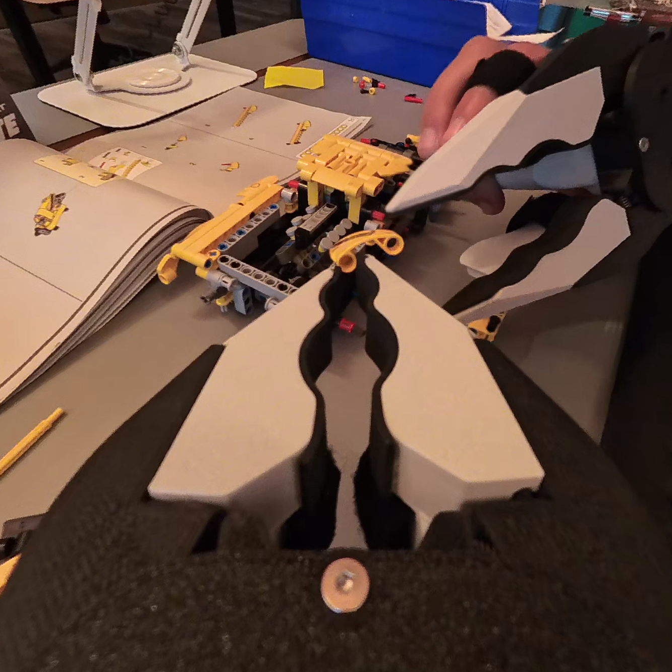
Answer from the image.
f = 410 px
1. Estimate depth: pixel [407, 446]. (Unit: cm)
7.2 cm.
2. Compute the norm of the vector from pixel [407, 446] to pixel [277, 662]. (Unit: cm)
3.5 cm.
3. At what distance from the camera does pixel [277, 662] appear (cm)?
4.7 cm.
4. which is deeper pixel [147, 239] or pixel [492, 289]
Pixel [147, 239].
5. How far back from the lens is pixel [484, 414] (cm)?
7.8 cm.
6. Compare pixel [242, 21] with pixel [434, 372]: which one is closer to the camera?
Pixel [434, 372].
